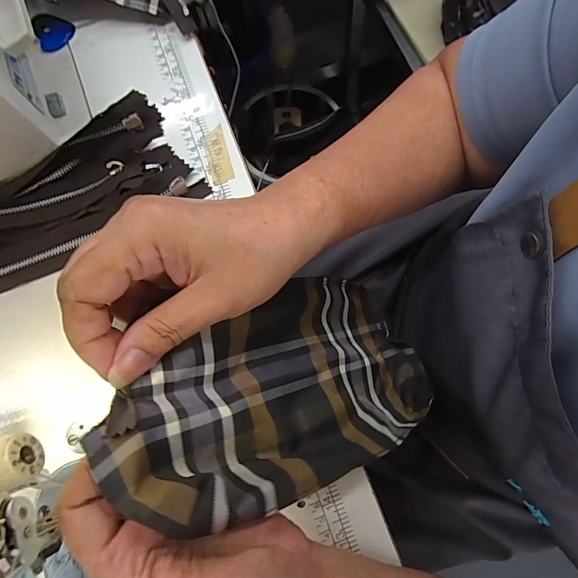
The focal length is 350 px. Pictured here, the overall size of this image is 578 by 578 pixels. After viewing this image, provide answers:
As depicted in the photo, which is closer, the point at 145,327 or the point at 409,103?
the point at 145,327

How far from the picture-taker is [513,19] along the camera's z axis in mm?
232

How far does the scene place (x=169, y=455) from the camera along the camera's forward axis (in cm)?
17.4

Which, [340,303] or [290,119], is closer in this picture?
[340,303]

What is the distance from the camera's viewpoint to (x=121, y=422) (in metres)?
0.165

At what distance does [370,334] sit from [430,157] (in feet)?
0.497

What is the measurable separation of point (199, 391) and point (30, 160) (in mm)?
256

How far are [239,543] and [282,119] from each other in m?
0.943

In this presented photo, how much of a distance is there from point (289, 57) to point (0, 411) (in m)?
0.972

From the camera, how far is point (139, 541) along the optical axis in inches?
6.12

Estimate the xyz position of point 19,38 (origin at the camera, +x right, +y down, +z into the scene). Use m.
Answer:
(-0.177, -0.165, 0.280)

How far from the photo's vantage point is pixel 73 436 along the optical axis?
0.888 ft

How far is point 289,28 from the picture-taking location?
3.005 ft

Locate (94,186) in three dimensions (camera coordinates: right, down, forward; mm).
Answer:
(-151, -78, 312)

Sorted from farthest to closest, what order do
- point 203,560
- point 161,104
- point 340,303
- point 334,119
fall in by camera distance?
point 334,119, point 161,104, point 340,303, point 203,560

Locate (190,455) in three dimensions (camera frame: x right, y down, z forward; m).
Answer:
(-0.048, 0.084, 0.177)

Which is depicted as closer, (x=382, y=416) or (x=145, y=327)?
(x=145, y=327)

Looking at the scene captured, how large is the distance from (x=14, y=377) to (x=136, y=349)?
0.179 m

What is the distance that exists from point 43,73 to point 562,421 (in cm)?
46.9

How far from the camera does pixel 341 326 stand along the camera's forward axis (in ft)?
0.956

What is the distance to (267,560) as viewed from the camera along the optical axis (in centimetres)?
15.0

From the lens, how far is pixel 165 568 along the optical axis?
0.146 metres

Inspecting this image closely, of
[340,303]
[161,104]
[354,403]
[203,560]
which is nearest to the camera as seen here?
[203,560]
